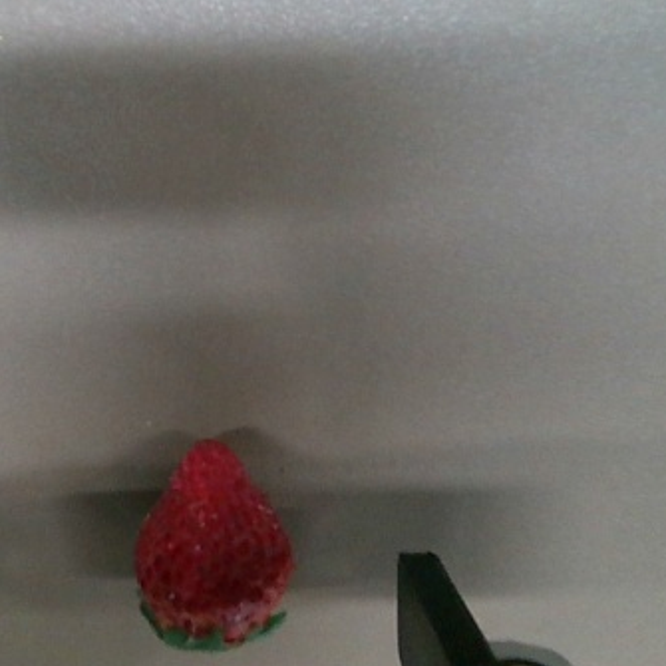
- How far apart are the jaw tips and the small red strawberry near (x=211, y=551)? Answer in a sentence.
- The gap between the jaw tips and the small red strawberry near (x=211, y=551) is about 24 millimeters.
